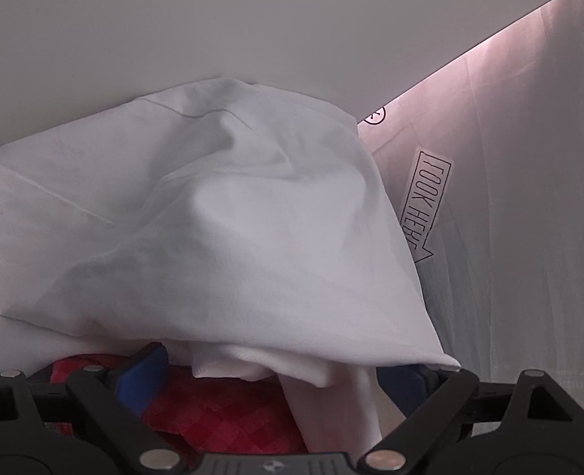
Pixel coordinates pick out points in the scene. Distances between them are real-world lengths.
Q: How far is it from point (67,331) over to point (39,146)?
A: 10.5 centimeters
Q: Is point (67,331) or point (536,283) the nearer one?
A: Point (67,331)
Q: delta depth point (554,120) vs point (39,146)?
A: 12.2 centimeters
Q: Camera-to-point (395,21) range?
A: 23.4 centimeters
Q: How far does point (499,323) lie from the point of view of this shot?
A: 37.7 centimeters
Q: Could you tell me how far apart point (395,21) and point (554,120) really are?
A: 19.1 centimeters
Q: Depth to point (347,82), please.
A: 29.6 centimeters
